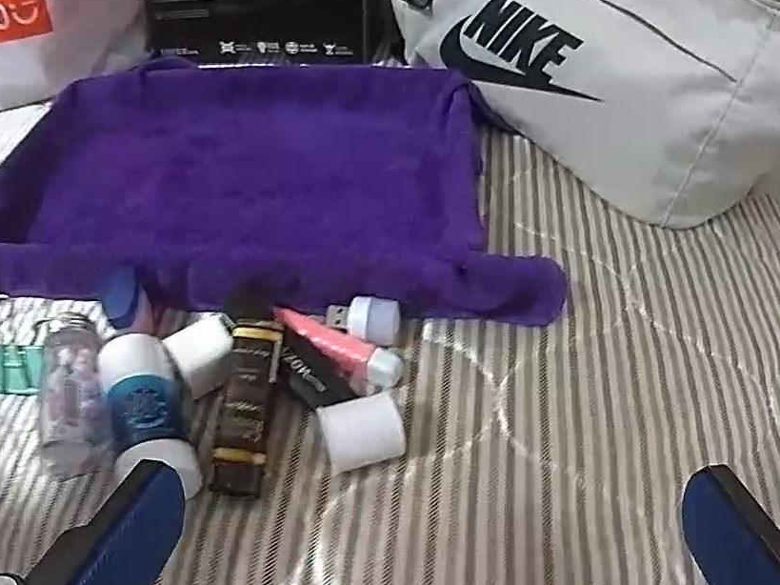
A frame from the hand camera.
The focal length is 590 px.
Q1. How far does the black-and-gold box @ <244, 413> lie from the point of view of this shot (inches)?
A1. 9.5 inches

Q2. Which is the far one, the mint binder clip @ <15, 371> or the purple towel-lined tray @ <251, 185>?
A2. The purple towel-lined tray

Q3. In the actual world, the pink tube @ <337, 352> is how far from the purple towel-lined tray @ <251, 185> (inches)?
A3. 6.1 inches

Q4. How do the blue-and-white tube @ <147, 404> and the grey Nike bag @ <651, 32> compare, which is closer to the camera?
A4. The blue-and-white tube

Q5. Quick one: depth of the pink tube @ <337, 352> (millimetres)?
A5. 276 millimetres

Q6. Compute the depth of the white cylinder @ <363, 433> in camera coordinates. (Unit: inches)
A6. 9.2 inches

